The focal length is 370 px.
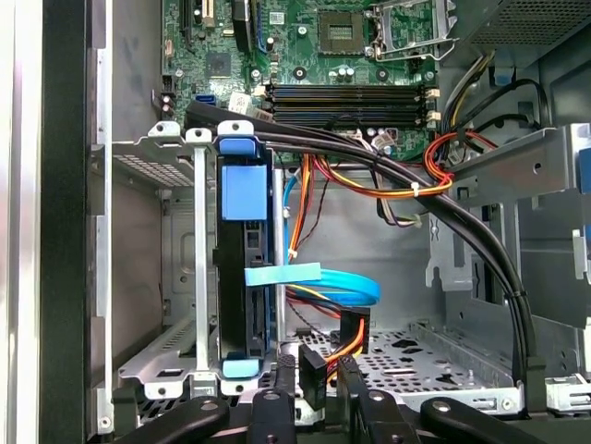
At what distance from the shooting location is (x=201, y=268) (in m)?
0.177

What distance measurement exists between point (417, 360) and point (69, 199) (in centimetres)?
22.5

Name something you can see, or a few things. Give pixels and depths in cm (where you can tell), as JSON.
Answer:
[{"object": "ribbon", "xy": [323, 282]}, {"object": "drive cage", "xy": [199, 278], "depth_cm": 17.7}, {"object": "disk", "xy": [233, 252], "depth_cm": 17.8}]

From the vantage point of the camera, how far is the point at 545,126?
0.333m

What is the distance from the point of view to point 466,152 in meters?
0.326

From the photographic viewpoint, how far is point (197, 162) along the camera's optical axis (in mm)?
179

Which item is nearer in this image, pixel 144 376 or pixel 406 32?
pixel 144 376

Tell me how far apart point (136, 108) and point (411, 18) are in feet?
0.837

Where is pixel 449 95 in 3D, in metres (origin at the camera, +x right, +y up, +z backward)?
(0.144, 0.122, -0.341)

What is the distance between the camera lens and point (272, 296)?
0.605ft

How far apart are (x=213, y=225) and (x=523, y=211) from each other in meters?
0.246

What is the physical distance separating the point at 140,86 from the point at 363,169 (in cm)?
19.7

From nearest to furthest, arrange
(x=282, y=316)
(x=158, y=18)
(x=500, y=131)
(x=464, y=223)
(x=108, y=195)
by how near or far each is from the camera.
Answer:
(x=108, y=195)
(x=282, y=316)
(x=464, y=223)
(x=158, y=18)
(x=500, y=131)

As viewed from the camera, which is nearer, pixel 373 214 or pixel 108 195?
pixel 108 195

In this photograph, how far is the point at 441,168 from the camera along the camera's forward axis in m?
0.312

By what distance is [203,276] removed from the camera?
17.7 cm

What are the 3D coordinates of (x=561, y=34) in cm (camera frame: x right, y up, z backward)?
(21.8, 15.6, -29.5)

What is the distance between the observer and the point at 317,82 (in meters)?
0.326
